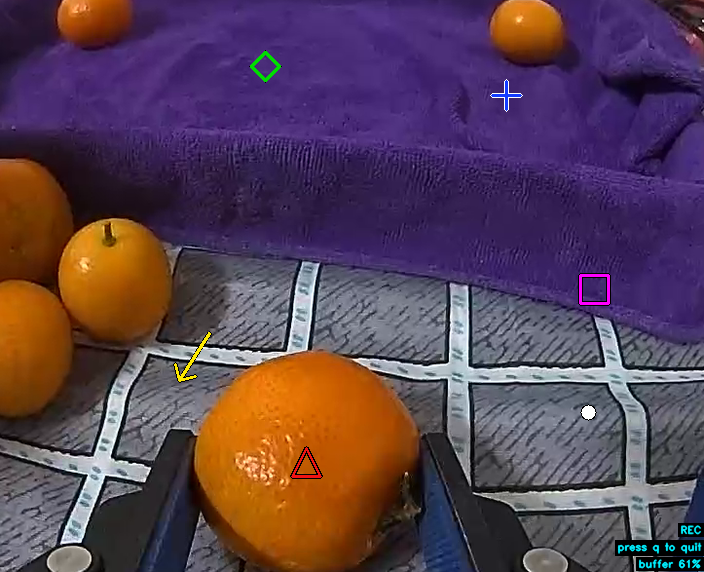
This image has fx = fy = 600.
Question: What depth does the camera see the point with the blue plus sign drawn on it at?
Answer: Its depth is about 23.4 cm.

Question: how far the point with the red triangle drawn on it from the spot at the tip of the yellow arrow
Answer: Around 6.3 cm, point to point.

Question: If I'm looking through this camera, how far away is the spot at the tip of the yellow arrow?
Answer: Somewhere near 14.7 cm.

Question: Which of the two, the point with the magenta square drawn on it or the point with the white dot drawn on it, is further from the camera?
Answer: My answer is the point with the magenta square drawn on it.

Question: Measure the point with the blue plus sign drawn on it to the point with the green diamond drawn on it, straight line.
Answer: roughly 10.5 cm

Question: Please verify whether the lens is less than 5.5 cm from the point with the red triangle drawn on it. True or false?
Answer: false

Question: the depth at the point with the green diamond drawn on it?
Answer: I'd estimate 25.3 cm.

